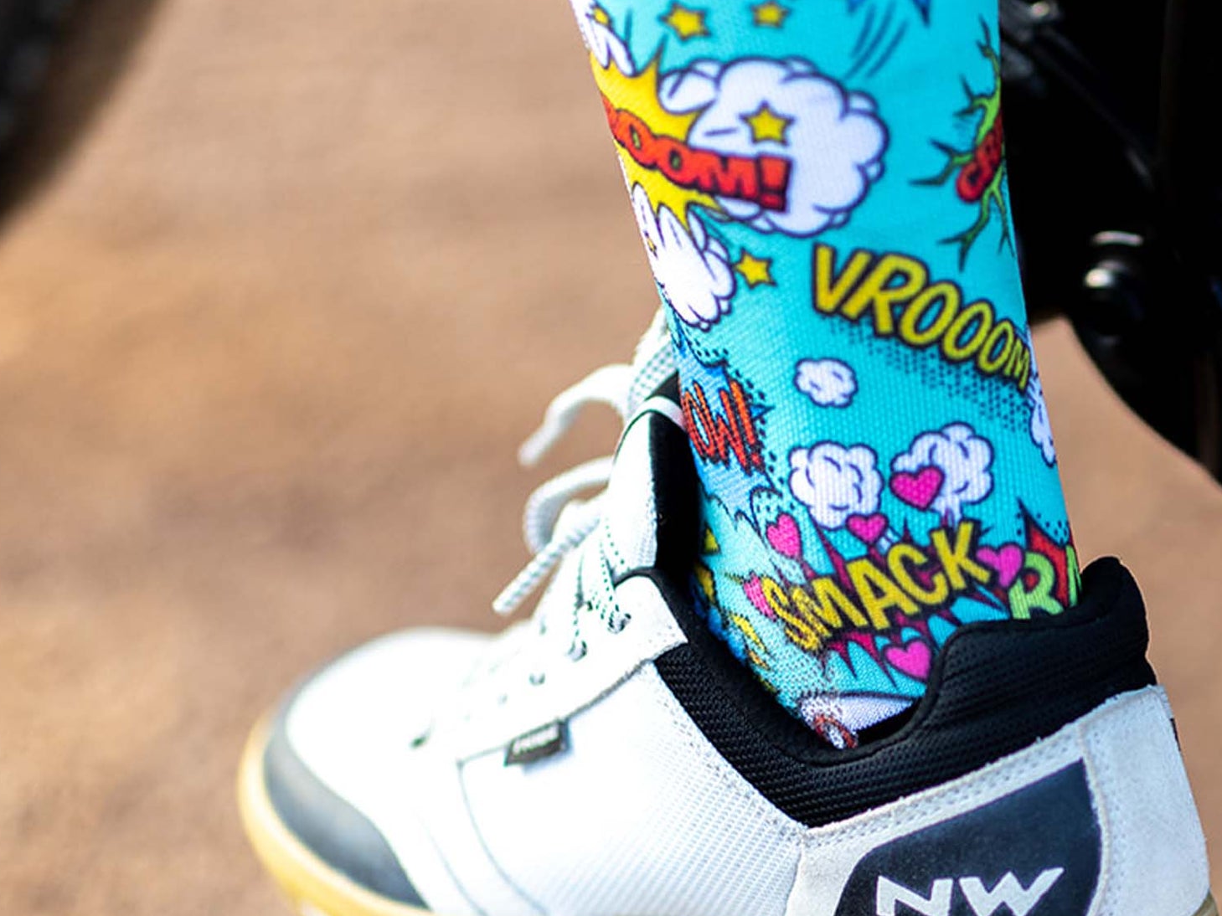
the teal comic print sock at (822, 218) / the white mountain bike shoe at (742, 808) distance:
18 cm
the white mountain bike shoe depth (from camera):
82 cm
